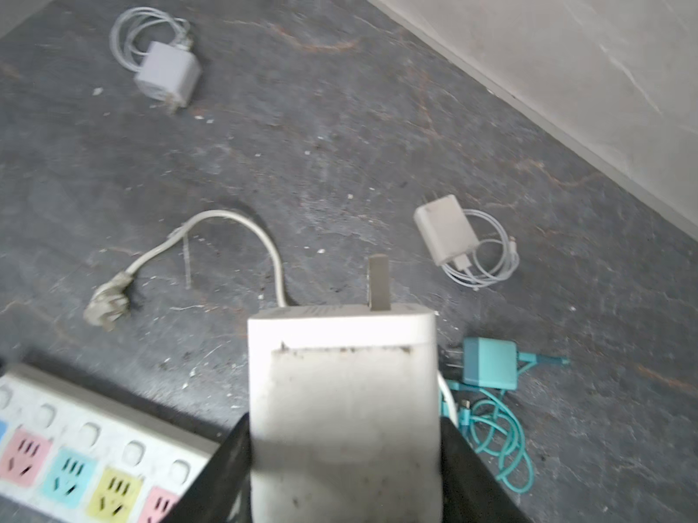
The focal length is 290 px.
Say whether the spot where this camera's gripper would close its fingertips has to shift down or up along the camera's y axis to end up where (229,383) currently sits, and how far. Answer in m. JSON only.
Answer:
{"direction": "down", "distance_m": 0.063}

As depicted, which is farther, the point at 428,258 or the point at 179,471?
the point at 428,258

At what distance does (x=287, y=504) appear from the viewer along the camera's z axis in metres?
0.077

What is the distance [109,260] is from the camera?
31.3cm

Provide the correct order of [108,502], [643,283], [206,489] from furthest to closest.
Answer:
[643,283], [108,502], [206,489]

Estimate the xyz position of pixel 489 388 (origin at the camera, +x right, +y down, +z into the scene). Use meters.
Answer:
(0.142, 0.120, 0.296)

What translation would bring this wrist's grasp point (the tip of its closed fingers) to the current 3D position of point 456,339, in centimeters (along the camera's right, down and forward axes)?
(11.3, 2.6, 21.1)

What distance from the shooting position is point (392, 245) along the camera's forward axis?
32.6cm

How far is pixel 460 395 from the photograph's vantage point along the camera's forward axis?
29.4cm

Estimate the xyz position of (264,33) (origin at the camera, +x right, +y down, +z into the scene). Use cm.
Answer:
(-11.0, -28.0, 38.4)

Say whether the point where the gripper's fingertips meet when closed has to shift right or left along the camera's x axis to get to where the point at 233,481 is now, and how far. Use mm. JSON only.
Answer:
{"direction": "left", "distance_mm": 27}

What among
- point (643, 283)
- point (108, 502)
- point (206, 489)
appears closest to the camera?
point (206, 489)

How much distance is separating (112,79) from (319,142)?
267 millimetres

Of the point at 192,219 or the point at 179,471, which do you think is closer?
the point at 179,471

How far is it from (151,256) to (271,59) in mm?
270

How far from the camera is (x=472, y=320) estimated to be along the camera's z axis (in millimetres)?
310

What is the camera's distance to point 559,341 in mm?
309

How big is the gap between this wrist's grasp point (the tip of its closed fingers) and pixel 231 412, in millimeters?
238

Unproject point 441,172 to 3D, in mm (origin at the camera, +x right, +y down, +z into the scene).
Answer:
(110, -99, 347)

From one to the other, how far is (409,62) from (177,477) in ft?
1.595

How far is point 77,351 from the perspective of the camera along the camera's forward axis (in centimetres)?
29.3

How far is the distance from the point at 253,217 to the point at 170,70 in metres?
0.184

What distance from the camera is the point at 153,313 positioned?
0.303 metres

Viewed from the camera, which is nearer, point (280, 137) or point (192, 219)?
point (192, 219)

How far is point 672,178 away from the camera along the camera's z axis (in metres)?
0.339

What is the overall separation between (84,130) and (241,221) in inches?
8.72

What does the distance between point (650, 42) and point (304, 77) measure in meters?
0.355
